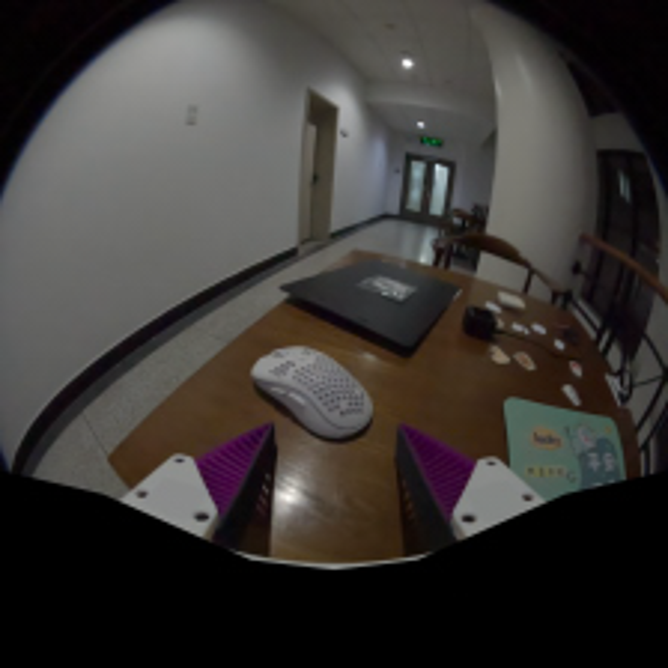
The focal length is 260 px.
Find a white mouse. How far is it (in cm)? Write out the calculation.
Pixel: (308, 383)
Opposite edges: (294, 412), (338, 364)
Apparent size = √((338 - 294)² + (412 - 364)²) = 65 px
Actual size ≈ 5.7 cm
Distance = focal length · actual size / apparent size = 260 · 5.7 / 65 = 22.8 cm
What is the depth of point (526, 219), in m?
1.114
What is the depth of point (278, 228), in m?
2.545
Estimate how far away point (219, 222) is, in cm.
175.9
